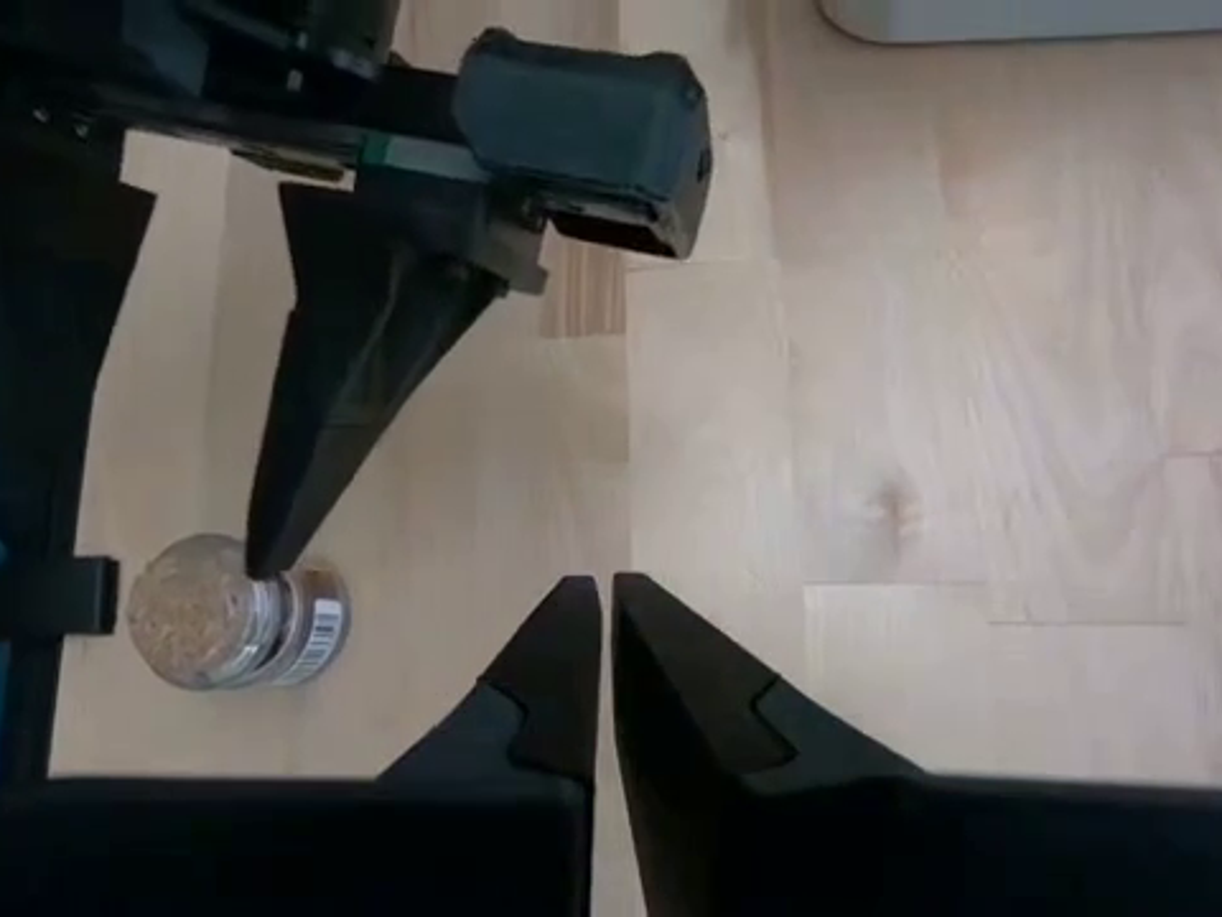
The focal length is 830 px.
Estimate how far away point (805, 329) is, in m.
0.24
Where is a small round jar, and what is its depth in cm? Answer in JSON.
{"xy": [230, 632], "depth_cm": 19.6}
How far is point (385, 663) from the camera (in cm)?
24.5
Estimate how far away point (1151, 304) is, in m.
0.22
